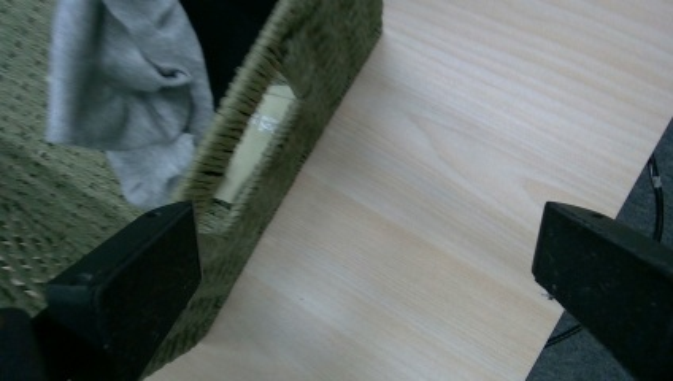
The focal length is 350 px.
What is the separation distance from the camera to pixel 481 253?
0.726 ft

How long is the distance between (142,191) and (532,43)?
0.893 feet

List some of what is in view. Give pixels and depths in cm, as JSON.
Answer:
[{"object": "basket wall", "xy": [318, 48], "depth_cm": 16.2}, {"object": "grey sock", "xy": [126, 88], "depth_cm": 18.5}]

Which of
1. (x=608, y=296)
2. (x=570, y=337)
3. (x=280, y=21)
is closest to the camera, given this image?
(x=608, y=296)

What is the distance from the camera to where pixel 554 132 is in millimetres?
221

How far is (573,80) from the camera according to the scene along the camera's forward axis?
0.222 metres

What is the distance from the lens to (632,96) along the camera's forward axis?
21.6 centimetres

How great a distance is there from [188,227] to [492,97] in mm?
214

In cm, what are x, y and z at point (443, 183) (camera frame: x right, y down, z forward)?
(7.1, -0.4, 22.8)

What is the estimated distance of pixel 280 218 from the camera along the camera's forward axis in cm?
24.1

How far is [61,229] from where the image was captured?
0.851ft

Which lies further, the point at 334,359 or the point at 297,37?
the point at 334,359

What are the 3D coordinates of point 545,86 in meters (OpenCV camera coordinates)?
(0.137, -0.068, 0.225)

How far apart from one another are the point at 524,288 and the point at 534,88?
130 millimetres

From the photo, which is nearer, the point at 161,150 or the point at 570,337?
the point at 161,150

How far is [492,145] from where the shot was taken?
8.91 inches

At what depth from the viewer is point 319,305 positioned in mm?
233

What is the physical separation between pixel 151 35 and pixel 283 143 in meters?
0.117
